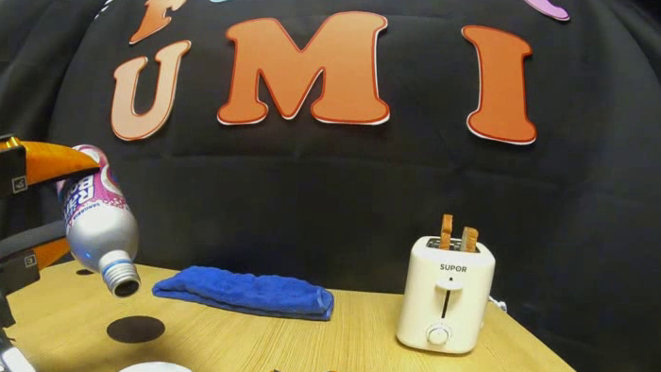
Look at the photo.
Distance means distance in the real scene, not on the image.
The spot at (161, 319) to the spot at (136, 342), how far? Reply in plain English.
It comes to 8.8 centimeters.
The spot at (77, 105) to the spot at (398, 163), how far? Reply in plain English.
It comes to 102.1 centimeters.
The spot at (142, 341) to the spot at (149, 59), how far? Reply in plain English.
It comes to 79.6 centimeters.
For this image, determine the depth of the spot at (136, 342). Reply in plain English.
Maybe 30.1 centimeters.
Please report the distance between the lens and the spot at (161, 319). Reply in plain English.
It's 38.9 centimeters away.
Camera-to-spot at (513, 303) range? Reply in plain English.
I'd estimate 51.1 centimeters.
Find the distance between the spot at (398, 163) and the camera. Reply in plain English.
About 56.2 centimeters.
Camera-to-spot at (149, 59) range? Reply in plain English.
About 67.7 centimeters.
